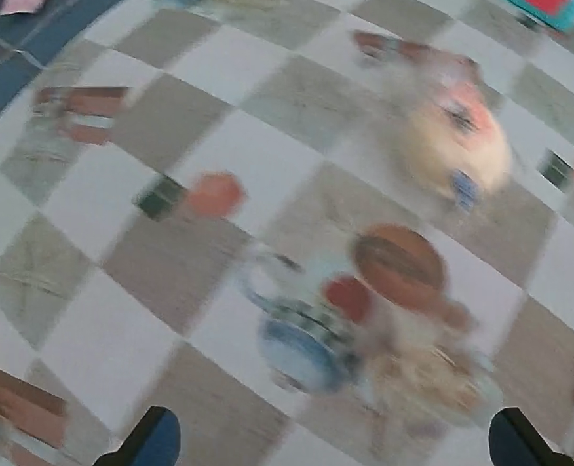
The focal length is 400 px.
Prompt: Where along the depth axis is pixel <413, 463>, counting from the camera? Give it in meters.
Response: 0.159

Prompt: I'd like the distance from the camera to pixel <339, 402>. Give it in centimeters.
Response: 17.3

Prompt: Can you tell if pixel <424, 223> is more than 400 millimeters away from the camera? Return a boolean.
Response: False

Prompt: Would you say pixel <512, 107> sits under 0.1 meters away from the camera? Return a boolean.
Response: False

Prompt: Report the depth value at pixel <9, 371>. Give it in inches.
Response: 7.2

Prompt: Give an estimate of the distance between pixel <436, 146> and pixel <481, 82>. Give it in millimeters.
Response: 113

